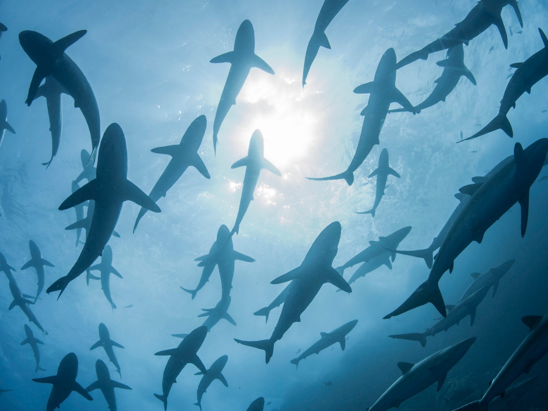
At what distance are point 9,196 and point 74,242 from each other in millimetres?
4861

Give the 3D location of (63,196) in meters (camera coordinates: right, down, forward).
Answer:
(-13.51, -0.51, 17.72)

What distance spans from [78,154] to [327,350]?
31081 millimetres

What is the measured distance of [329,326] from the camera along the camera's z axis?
3018 centimetres

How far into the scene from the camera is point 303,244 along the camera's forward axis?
22.9 m

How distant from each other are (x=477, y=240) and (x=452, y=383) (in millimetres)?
15063

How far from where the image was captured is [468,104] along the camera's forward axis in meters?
17.6

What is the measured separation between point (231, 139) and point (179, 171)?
8.73 metres

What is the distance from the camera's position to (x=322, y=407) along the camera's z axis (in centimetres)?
2063

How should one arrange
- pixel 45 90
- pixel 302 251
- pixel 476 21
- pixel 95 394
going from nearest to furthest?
pixel 476 21
pixel 45 90
pixel 302 251
pixel 95 394

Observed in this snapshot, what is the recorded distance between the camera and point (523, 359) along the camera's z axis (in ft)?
14.6

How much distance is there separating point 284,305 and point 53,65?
6058 millimetres

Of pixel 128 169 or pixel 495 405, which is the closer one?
pixel 495 405

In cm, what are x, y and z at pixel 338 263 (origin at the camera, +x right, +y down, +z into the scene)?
(606, 556, 2604)

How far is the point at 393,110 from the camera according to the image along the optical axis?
18.6ft

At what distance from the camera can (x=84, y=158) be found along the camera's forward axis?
12406 millimetres

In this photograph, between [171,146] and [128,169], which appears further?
[128,169]

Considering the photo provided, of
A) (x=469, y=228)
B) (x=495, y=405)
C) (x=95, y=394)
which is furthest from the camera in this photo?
(x=95, y=394)

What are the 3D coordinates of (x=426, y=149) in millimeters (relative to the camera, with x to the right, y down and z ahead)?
(10505, -3822, 19547)

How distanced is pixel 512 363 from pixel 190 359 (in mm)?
7154

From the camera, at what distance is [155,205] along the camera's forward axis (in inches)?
197

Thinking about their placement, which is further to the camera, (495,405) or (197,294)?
(197,294)

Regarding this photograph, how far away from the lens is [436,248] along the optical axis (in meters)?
7.36
